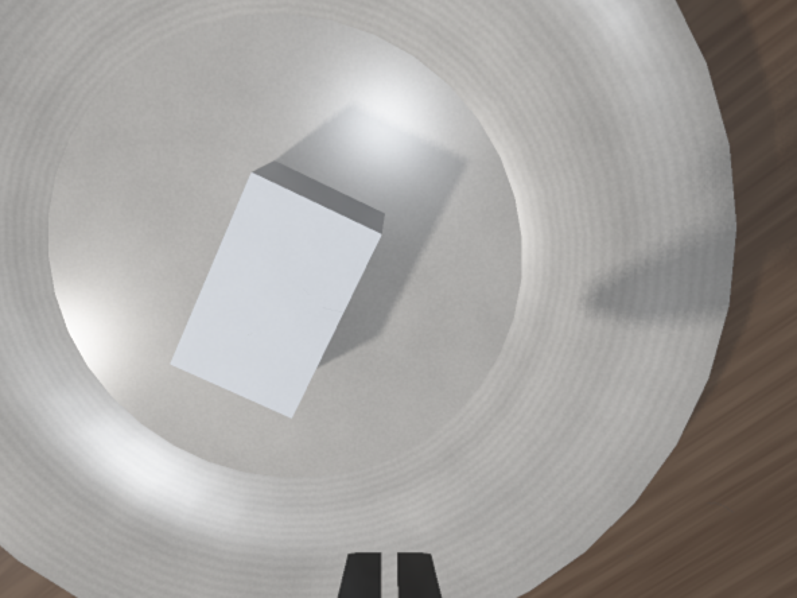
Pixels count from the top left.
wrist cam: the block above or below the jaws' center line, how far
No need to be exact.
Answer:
up: 0.03 metres
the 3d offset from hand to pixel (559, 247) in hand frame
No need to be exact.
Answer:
right: 0.04 metres, up: 0.04 metres, forward: 0.06 metres
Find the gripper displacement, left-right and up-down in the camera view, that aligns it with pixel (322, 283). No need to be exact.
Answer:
left: 0.01 metres, up: 0.03 metres
